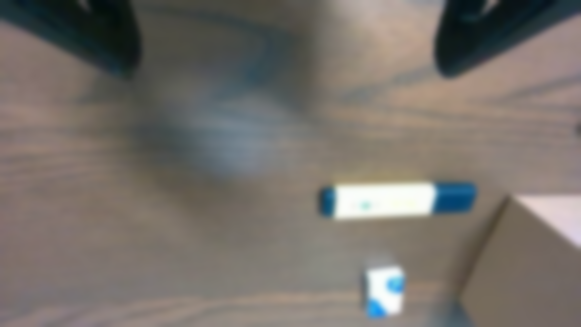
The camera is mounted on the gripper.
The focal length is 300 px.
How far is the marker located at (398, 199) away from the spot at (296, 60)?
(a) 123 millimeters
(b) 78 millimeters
a

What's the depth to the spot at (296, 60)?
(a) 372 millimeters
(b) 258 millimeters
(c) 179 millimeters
c

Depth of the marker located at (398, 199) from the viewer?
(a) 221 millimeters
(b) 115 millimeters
a

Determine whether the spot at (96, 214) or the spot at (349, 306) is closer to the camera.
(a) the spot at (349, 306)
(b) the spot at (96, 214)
b

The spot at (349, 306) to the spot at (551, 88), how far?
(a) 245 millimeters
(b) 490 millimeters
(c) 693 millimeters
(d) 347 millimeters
a

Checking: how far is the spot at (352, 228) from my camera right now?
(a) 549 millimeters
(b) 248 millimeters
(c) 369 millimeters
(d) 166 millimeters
b

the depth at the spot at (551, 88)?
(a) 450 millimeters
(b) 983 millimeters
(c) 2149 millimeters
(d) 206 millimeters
d

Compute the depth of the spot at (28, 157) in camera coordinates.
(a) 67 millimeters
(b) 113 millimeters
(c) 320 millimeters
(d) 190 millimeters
d

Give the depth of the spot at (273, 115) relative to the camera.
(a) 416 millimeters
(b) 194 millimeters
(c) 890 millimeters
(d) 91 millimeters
b

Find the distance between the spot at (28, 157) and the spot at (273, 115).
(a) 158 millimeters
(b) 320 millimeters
a

